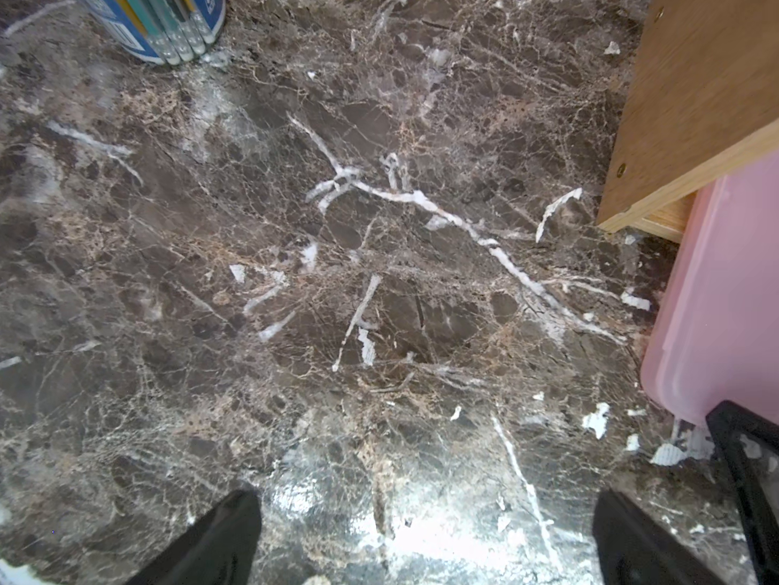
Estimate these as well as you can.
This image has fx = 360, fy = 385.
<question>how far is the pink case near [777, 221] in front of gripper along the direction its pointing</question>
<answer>About 110 mm</answer>
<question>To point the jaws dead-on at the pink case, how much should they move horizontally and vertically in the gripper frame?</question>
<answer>171 mm right, 44 mm up</answer>
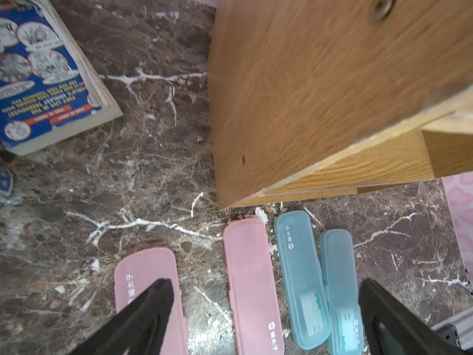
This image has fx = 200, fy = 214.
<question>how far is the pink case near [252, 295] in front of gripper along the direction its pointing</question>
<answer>About 143 mm</answer>
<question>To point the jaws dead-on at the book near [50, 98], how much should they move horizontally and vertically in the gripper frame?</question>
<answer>284 mm left, 57 mm up</answer>
